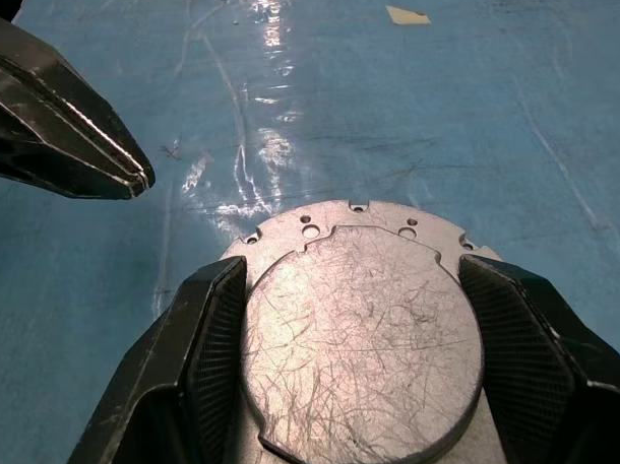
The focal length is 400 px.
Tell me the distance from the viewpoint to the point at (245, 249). 11.0 centimeters.
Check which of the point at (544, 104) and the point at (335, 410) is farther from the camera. The point at (544, 104).
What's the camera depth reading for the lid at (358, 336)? 8.4 centimeters.
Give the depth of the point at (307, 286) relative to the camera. 9.4 centimeters.
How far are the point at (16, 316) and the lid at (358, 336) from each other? 13.8 centimeters.
